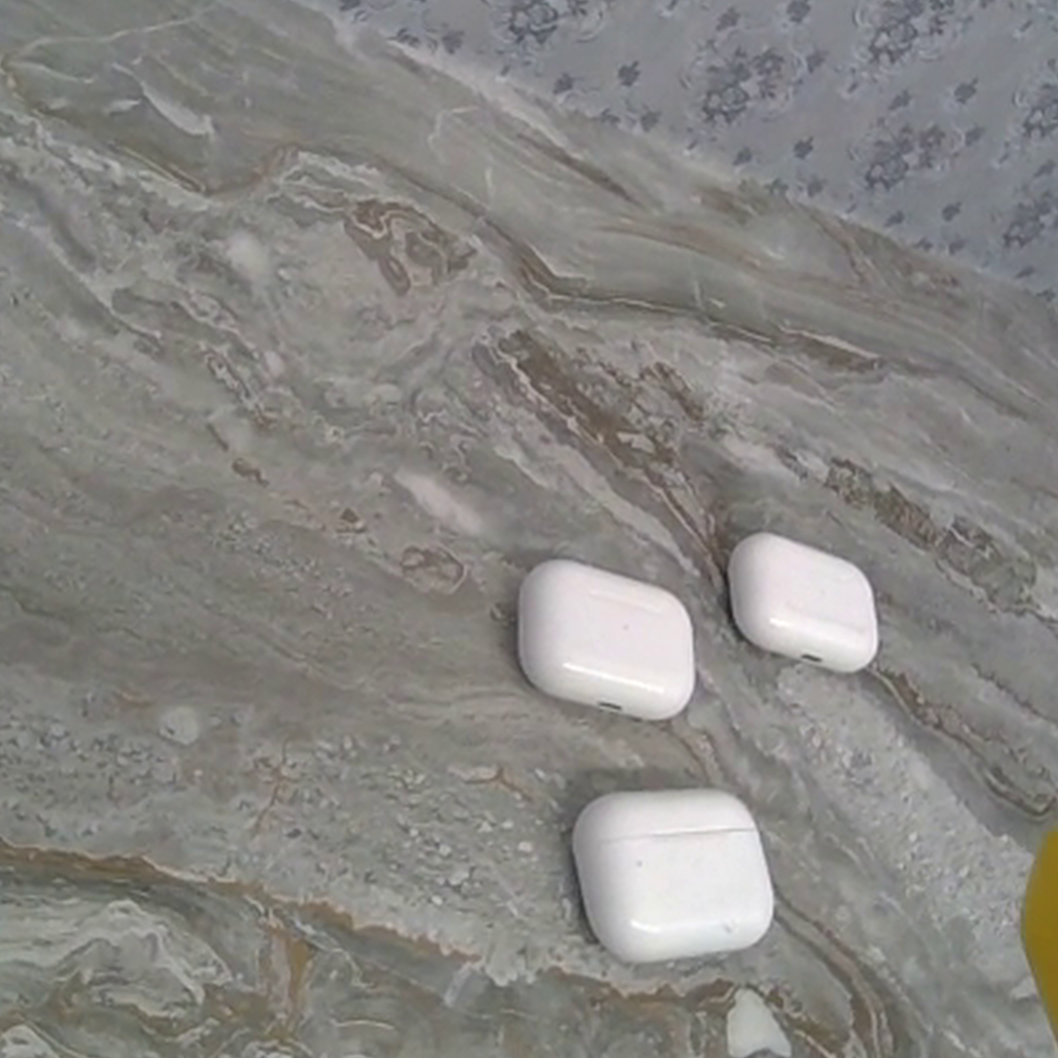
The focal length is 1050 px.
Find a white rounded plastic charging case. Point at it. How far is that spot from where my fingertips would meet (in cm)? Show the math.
Where the fingertips would meet: pixel (488, 878), depth ≈ 9.3 cm
White rounded plastic charging case: pixel (675, 883), depth ≈ 27.6 cm
Forward = object depth − fingertip depth = 27.6 − 9.3 = 18.3 cm
Right of the fingertips ≈ 5.4 cm
Down from the fingertips ≈ 7.0 cm
Distance = √(forward² + right² + down²) = √(18.3² + 5.4² + 7.0²) = 20.3 cm
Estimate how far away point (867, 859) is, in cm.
34.2
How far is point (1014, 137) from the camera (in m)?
0.583
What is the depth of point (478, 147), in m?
0.461
